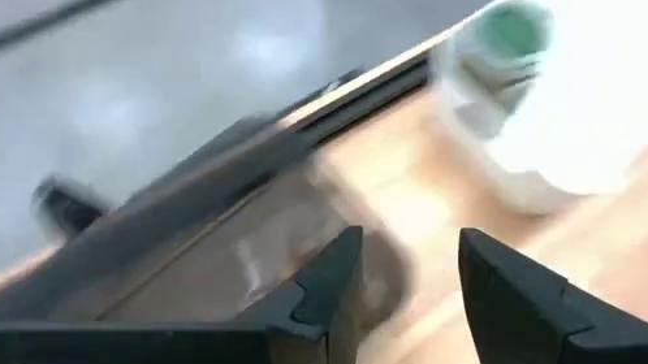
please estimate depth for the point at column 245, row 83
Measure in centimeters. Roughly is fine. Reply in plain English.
About 133 cm.
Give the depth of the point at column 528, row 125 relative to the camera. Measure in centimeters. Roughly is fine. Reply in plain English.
The depth is 26 cm.
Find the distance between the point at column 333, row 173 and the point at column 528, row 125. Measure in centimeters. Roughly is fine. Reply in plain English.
That's roughly 14 cm.
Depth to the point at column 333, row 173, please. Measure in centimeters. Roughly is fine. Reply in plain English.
Depth: 32 cm.
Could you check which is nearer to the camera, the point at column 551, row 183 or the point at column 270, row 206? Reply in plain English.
The point at column 551, row 183 is closest.
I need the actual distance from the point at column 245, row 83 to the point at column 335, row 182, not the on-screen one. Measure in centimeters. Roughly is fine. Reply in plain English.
Approximately 109 cm.
